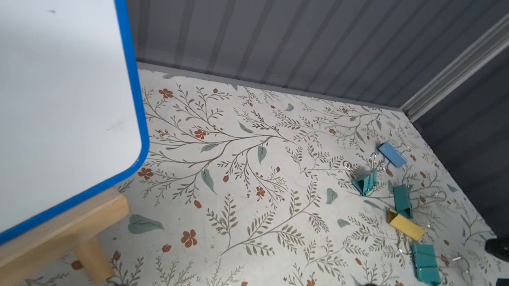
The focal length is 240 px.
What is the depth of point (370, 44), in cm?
47.0
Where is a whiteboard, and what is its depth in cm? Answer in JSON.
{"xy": [8, 95], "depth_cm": 9.9}
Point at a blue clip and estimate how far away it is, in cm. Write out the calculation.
Position in the image: (392, 154)
Edge pixels: (382, 144), (403, 165)
Size in the image = sqrt((403 - 382)^2 + (165 - 144)^2) = 30 px
Actual size ≈ 5.4 cm
Depth = focal length * actual size / size in the image = 240 * 5.4 / 30 = 43.2 cm
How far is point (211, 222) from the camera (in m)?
0.26
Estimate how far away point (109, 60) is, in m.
0.12
